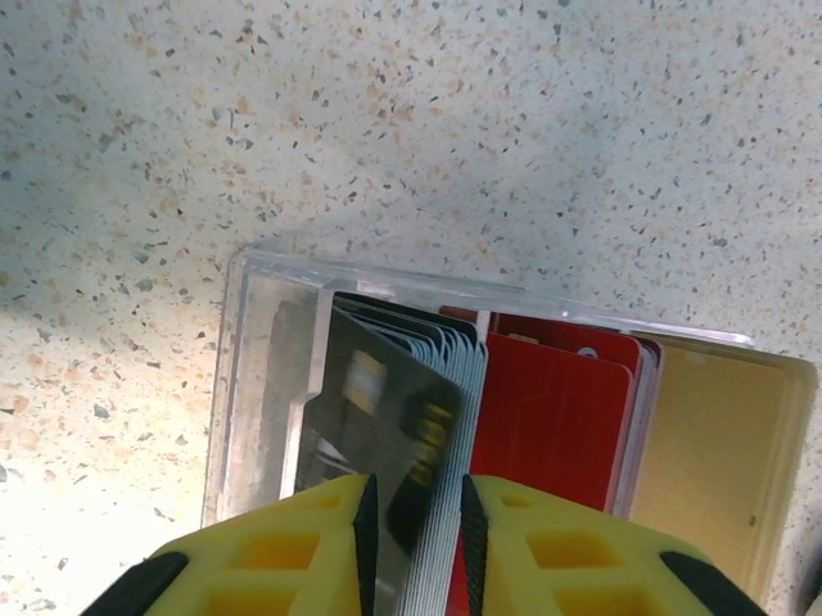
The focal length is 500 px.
Give me the depth of the tan credit card @ (735, 404). Give it in cm.
10

How far should the hand move laterally to line up with the tan credit card @ (735, 404) in cm? Count right as positive.
6

Quick one: in the hand's frame, is the tan credit card @ (735, 404) up or down from the tool line, and how far in cm? Use signs: + is up.
1

